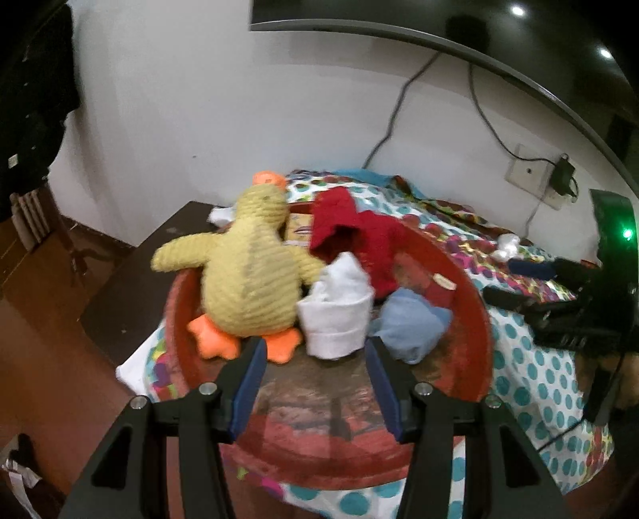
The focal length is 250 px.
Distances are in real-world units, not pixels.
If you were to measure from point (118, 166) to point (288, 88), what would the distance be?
2.552 feet

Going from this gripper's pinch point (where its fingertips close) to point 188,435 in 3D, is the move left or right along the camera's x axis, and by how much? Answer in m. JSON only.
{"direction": "left", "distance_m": 0.035}

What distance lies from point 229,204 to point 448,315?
0.613m

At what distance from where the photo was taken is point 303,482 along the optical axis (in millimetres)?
112

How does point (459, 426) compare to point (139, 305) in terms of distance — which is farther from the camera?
point (139, 305)

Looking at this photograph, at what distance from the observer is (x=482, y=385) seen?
0.165m

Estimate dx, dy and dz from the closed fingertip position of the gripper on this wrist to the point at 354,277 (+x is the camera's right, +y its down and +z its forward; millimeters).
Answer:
(31, -33, 61)

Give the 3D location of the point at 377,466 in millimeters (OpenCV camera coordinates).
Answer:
(48, 147, 143)

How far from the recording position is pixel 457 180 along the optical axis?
1.328ft

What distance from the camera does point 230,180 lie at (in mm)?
582

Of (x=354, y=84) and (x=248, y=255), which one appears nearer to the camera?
(x=248, y=255)

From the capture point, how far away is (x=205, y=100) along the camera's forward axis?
433 millimetres

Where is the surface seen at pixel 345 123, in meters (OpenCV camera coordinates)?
(0.058, -0.294, 0.409)

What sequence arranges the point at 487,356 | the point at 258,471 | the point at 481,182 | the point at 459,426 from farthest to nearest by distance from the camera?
the point at 481,182 → the point at 487,356 → the point at 258,471 → the point at 459,426

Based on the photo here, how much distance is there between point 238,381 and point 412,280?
265 mm

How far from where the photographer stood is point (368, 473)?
125 millimetres

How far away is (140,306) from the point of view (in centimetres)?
39.0

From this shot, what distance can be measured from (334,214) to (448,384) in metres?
0.202

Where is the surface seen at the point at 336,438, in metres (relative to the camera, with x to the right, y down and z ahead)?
(0.017, 0.131, 0.166)

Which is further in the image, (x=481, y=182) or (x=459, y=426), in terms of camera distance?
(x=481, y=182)

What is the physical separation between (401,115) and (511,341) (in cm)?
41.3

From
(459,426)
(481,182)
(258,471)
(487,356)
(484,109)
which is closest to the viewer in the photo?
(459,426)

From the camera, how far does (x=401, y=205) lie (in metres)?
0.421

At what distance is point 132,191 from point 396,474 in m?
1.099

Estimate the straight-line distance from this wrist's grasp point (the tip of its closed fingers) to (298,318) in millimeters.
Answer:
85

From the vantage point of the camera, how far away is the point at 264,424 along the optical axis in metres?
0.169

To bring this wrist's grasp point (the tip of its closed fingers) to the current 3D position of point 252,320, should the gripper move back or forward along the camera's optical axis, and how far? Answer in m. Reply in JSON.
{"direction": "forward", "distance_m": 0.050}
